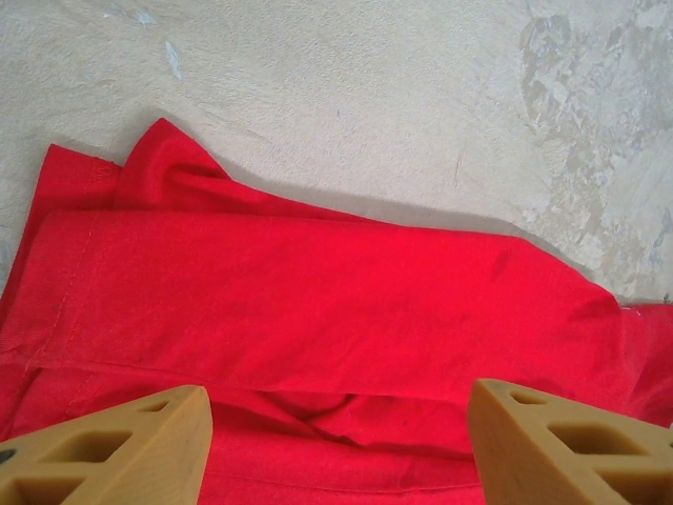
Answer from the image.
How far is the red cloth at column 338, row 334 from the end of the gripper fingers? Answer: 0.105 m
